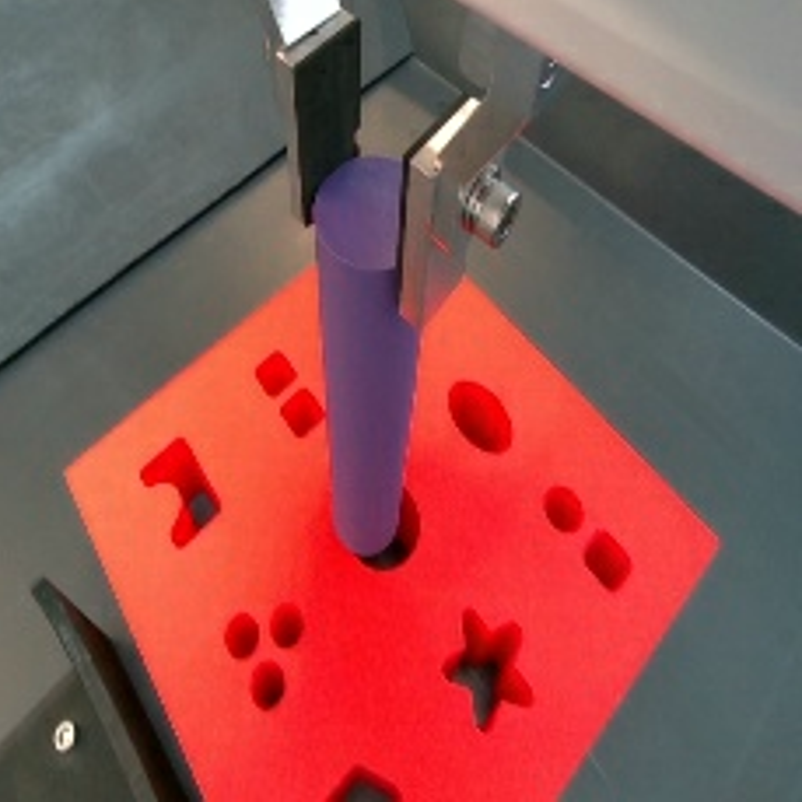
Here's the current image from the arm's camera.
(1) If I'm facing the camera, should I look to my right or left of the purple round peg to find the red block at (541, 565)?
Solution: Left.
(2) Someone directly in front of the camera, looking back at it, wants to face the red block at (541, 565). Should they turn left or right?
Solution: Left.
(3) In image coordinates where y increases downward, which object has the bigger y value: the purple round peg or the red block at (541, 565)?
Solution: The red block.
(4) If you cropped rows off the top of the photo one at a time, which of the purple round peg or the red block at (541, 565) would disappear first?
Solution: The purple round peg.
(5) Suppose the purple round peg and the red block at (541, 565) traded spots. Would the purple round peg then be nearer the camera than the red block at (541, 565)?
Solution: No.
